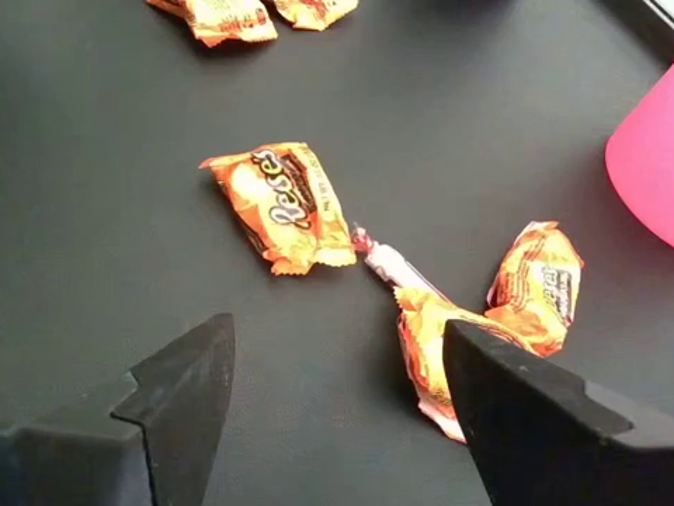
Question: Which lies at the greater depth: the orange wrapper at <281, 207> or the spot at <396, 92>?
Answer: The spot at <396, 92>.

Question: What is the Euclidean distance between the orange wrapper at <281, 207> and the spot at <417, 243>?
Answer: 7.4cm.

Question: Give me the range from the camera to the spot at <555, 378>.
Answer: 7.5cm.

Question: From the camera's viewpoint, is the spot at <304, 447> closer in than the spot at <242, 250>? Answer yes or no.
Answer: Yes.

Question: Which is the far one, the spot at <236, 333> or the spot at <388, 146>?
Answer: The spot at <388, 146>.

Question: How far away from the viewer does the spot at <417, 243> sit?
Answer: 23.1cm.

